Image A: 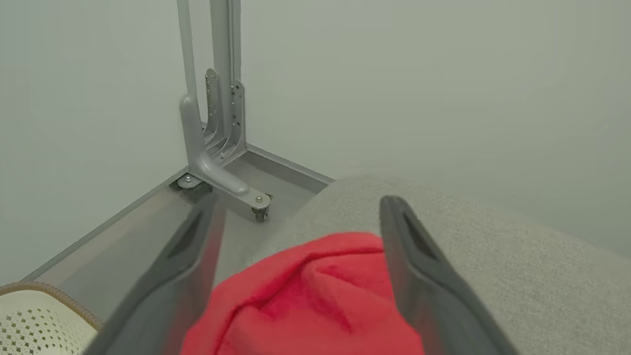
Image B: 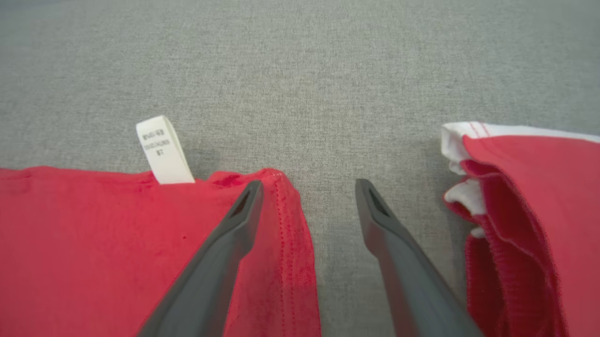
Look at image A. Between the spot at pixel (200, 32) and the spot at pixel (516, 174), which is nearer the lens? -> the spot at pixel (516, 174)
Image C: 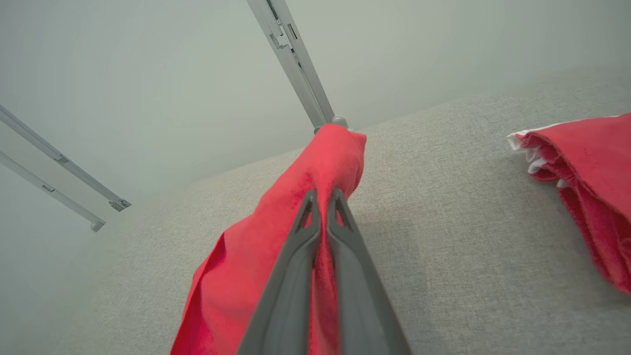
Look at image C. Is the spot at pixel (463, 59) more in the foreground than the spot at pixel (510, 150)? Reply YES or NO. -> NO
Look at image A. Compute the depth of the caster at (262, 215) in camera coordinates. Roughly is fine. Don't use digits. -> eighty-one centimetres
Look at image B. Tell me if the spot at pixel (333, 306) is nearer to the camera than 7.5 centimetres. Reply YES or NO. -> NO
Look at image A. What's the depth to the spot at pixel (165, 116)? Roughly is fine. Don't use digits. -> seventy-seven centimetres
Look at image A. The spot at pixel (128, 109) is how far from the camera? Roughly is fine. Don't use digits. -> sixty-eight centimetres
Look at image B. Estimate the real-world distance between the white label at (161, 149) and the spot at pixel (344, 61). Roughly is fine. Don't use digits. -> thirteen centimetres
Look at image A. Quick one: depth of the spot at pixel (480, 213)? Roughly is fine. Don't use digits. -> forty centimetres
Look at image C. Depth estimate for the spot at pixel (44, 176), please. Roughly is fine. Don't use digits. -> eighty-eight centimetres
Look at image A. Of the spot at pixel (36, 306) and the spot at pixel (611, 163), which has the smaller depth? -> the spot at pixel (36, 306)
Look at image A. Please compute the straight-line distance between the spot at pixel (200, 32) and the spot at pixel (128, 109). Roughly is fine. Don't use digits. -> twenty-five centimetres
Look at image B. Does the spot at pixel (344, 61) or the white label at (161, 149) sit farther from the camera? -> the spot at pixel (344, 61)
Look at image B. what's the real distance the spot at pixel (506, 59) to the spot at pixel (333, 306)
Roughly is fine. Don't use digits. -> twenty-one centimetres
